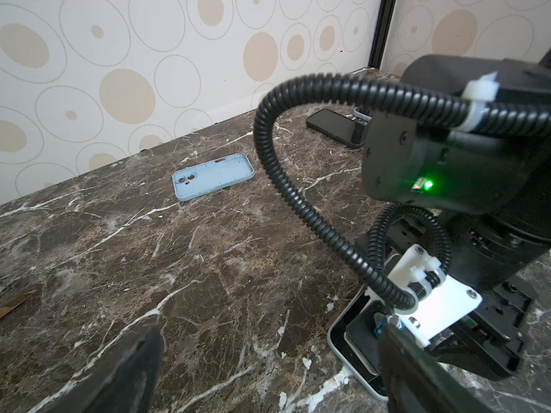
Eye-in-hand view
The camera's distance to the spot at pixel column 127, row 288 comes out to 30.9 cm.
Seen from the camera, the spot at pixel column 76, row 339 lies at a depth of 26.9 cm.
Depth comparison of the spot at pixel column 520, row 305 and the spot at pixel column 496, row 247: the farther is the spot at pixel column 520, row 305.
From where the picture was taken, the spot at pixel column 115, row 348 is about 26.1 cm away.
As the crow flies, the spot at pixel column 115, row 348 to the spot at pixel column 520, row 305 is 38.1 cm.
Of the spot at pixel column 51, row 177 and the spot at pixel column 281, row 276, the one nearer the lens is the spot at pixel column 281, row 276.
